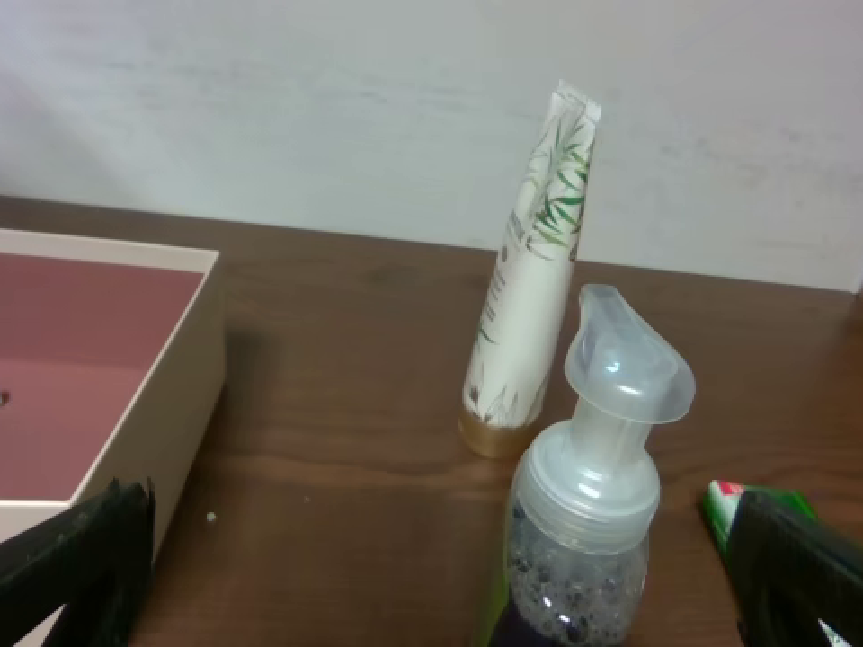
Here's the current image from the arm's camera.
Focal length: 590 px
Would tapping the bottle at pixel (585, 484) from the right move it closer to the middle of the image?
Yes.
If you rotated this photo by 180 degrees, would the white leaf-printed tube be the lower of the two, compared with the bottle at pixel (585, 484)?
Yes.
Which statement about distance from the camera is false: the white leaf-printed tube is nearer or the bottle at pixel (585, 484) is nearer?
The white leaf-printed tube is nearer.
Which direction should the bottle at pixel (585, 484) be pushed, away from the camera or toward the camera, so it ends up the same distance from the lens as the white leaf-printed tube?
Away from the camera.
